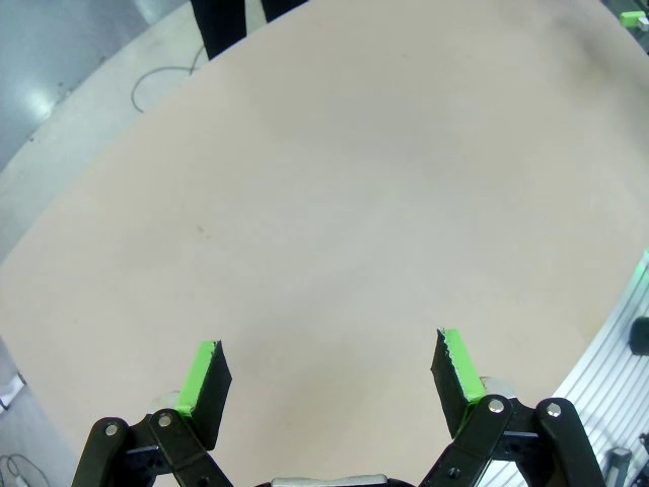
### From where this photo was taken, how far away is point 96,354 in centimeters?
approximately 36.1 centimetres

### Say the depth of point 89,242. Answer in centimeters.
approximately 38.0 centimetres

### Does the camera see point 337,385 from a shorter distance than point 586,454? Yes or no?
no

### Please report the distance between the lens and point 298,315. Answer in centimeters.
approximately 38.0 centimetres

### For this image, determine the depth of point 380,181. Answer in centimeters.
approximately 40.7 centimetres

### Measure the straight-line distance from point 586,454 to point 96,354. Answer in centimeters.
approximately 45.1 centimetres

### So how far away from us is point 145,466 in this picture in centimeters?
approximately 8.5 centimetres

